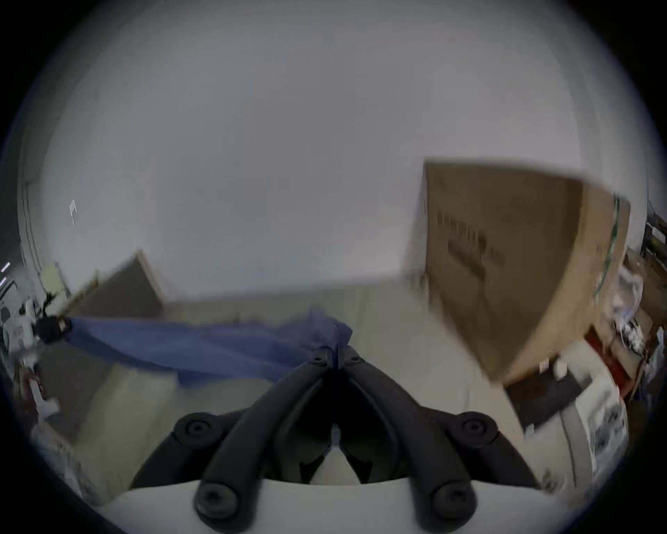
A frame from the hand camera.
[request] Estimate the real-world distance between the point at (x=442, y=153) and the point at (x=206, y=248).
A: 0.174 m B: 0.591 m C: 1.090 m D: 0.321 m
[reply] C
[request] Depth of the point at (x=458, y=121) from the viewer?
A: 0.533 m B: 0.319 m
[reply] A
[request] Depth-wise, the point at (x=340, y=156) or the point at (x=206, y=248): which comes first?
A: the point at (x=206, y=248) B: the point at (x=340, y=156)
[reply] B
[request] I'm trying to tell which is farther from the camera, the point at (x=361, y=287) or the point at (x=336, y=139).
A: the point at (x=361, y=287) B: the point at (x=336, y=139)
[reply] A
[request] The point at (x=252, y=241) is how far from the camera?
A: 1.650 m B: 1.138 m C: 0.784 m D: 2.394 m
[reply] C
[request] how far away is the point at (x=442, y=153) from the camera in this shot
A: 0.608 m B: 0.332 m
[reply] A
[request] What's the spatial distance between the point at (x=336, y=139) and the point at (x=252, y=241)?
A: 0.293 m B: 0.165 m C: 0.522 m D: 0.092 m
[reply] C
